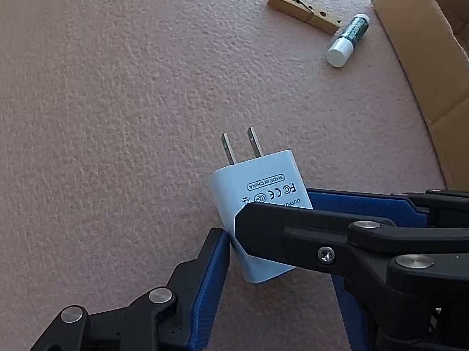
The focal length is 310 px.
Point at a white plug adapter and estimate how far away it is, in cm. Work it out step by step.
Location: (265, 179)
Endpoints: (220, 216), (304, 184)
Size in the image = √((304 - 220)² + (216 - 184)²) = 90 px
Real size ≈ 3.5 cm
Depth = focal length × real size / size in the image = 310 × 3.5 / 90 = 12.1 cm
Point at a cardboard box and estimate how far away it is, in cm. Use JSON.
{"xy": [437, 26], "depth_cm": 20.4}
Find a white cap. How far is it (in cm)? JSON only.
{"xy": [340, 50], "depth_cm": 20.6}
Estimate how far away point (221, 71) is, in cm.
18.0
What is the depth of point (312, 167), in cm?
17.6
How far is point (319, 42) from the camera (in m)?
0.223
